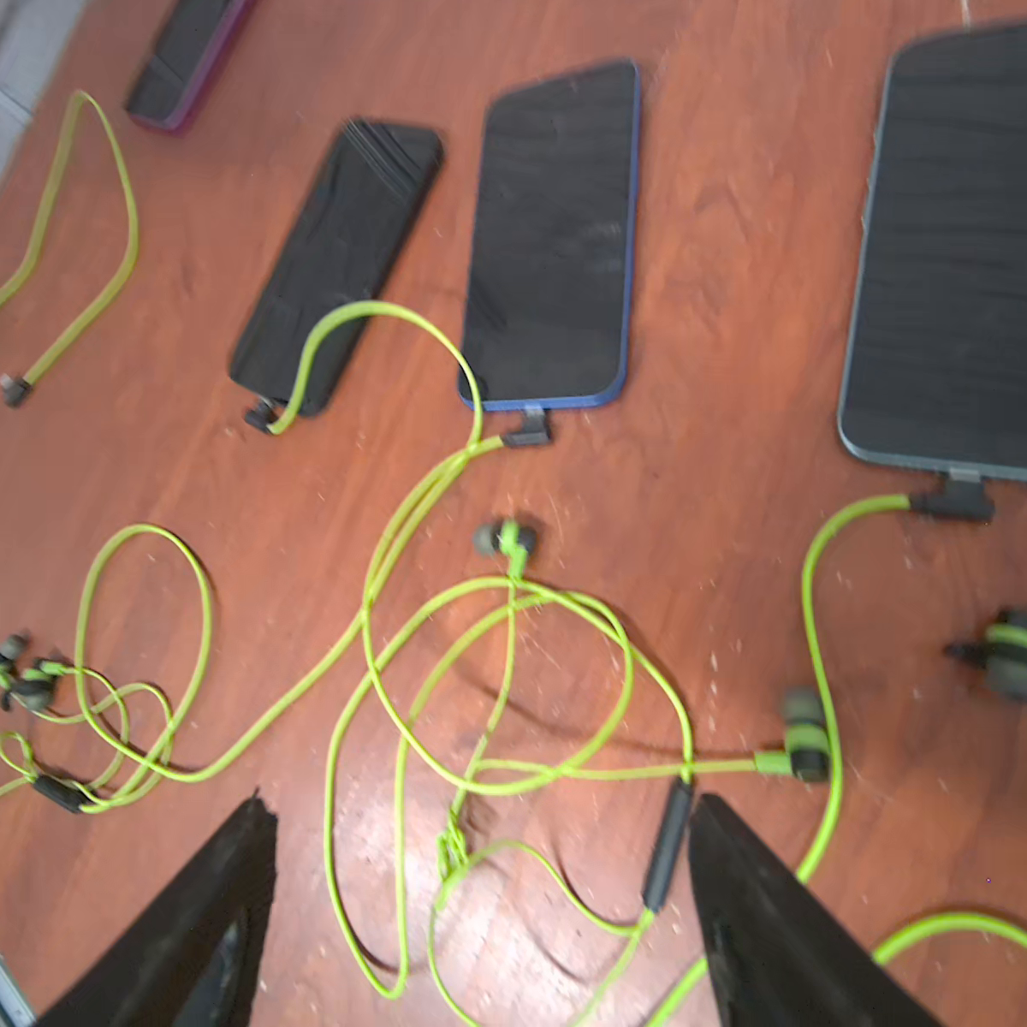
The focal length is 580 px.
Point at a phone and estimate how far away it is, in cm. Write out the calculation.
Pixel: (549, 290)
Edge pixels: (541, 406), (562, 76)
Span in the image = sqrt((562 - 541)^2 + (406 - 76)^2) = 331 px
Actual span ≈ 14.6 cm
Distance from the camera = focal length * actual span / span in the image = 580 * 14.6 / 331 = 25.6 cm
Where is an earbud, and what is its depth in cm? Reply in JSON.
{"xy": [799, 708], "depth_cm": 17.0}
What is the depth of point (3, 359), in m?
0.390
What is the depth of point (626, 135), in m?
0.239
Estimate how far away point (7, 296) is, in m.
0.405
